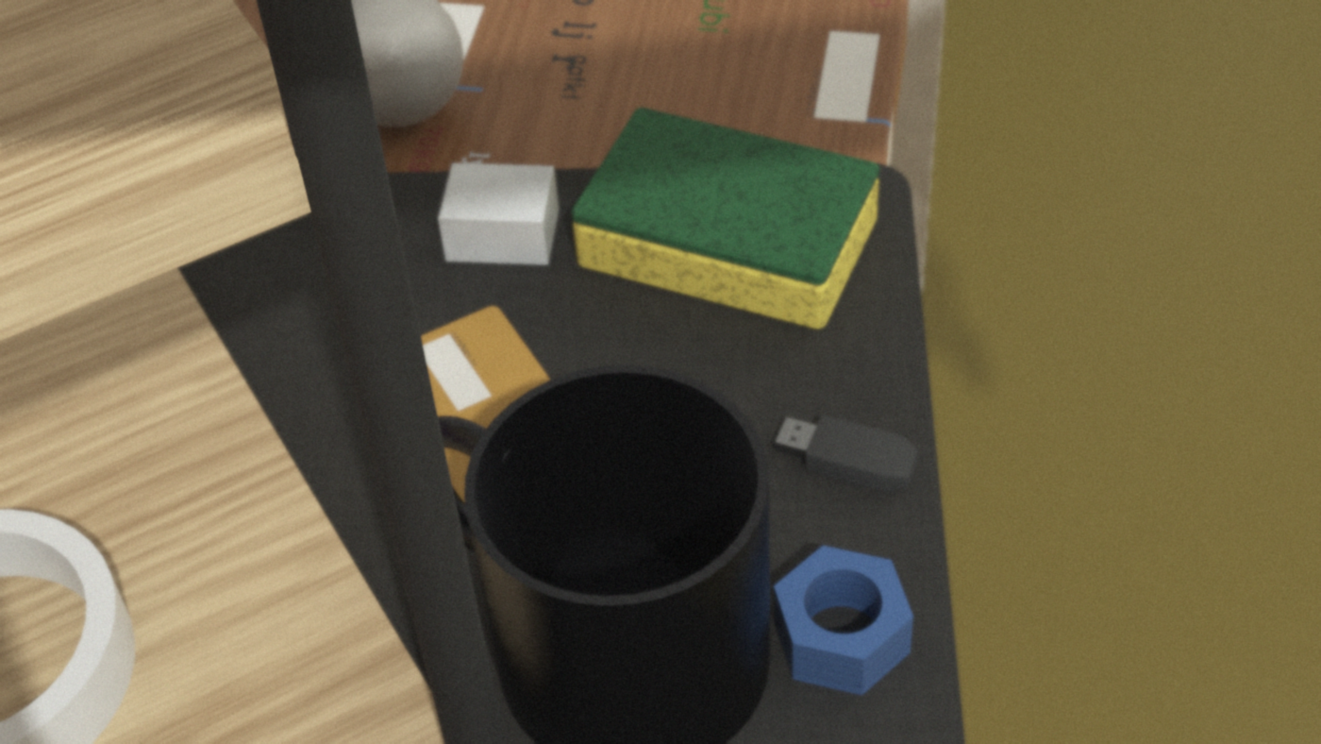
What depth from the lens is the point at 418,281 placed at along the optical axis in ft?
2.386

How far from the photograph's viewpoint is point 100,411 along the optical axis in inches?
26.47

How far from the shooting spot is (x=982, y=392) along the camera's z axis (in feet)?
5.415

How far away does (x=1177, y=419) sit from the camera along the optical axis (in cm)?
162.0

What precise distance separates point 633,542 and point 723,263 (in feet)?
0.389

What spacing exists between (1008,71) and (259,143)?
162.9 cm

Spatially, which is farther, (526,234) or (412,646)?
(526,234)

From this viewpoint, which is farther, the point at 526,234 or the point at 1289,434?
the point at 1289,434

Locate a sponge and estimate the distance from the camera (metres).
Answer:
(727, 215), 0.701 metres

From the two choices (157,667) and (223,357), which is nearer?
(157,667)

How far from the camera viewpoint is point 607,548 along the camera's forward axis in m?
0.633

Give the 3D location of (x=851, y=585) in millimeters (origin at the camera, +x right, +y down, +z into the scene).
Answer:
(61, 68, 611)

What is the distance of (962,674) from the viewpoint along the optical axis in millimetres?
1463

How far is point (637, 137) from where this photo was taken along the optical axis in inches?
28.82

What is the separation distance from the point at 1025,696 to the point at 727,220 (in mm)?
845

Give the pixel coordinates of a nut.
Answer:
[847, 588]

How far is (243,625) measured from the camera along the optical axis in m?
0.609

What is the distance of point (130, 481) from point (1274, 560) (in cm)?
110.2

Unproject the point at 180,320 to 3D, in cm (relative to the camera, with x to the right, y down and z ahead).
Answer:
(-17.6, -1.9, 70.0)
